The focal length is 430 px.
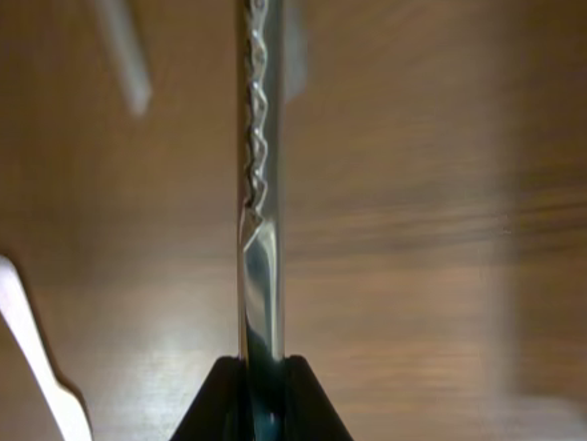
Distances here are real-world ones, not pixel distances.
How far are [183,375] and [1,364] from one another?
0.450 ft

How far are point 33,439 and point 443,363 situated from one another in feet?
0.991

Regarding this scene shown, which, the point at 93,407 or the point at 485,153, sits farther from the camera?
the point at 93,407

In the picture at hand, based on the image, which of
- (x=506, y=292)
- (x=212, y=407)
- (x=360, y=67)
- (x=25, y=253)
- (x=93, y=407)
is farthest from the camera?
(x=93, y=407)

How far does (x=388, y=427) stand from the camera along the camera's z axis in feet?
0.879

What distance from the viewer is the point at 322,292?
0.242m

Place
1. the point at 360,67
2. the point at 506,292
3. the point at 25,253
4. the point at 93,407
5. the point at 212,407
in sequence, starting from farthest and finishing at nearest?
the point at 93,407, the point at 25,253, the point at 506,292, the point at 360,67, the point at 212,407

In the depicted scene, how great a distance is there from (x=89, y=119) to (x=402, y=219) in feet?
0.566

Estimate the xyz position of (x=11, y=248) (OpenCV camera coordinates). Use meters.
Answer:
(-0.177, 0.017, 0.258)

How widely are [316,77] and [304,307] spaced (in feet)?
0.405

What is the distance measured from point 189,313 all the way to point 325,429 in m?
0.208

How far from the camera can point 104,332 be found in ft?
0.886

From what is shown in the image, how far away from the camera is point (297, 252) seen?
0.237 metres

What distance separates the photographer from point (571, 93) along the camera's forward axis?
19.7 cm

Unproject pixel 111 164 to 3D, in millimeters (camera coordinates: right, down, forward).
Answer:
(-100, -31, 232)

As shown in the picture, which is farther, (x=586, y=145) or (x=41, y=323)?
(x=41, y=323)

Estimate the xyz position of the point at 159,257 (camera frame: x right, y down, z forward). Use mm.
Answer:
(-79, 22, 247)

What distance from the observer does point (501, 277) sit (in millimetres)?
228

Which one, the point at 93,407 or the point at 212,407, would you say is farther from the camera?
the point at 93,407

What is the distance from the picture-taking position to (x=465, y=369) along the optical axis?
0.815 ft

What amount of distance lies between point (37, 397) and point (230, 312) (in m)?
0.171

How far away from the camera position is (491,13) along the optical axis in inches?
7.47

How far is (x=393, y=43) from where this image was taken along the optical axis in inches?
7.78
